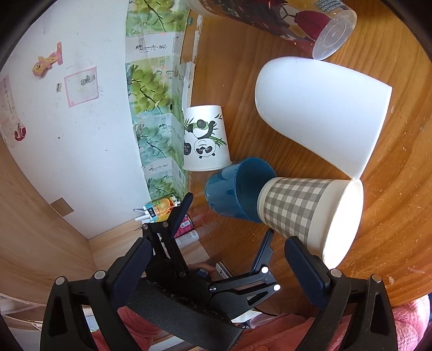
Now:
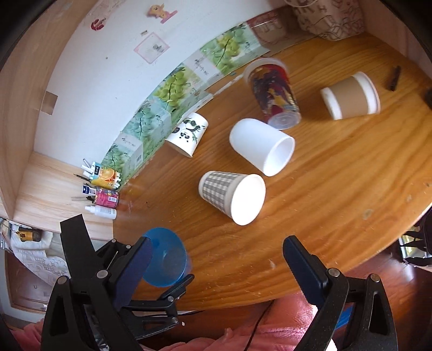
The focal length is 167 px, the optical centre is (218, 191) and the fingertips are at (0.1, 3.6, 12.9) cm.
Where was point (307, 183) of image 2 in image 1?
[428, 153]
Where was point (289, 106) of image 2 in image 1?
[327, 2]
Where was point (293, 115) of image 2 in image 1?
[343, 17]
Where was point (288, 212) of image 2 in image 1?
[409, 213]
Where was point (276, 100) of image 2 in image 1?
[290, 2]
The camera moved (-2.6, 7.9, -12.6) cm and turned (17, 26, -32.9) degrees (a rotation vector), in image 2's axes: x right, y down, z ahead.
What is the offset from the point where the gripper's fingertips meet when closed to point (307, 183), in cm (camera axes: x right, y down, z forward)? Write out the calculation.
Same point in image 1: (428, 153)
Lens distortion: too large to triangulate
Depth by eye ≈ 21.5 cm
Right of the camera ≈ 12.7 cm
Down from the camera ≈ -1.0 cm
Offset = (right, down, depth) - fingertips = (12.7, -1.0, 21.5) - (0.1, 3.6, 12.9) = (12.6, -4.6, 8.6) cm
Would closing now pinch that exact spot? no
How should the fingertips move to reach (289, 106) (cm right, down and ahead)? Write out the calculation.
Same point in image 1: (327, 2)
Lens distortion: too large to triangulate
Depth by eye ≈ 20.3 cm
Right of the camera ≈ 10.2 cm
Down from the camera ≈ -12.3 cm
Offset = (right, down, depth) - fingertips = (10.2, -12.3, 20.3) - (0.1, 3.6, 12.9) = (10.1, -15.9, 7.4) cm
Would closing now pinch that exact spot? no
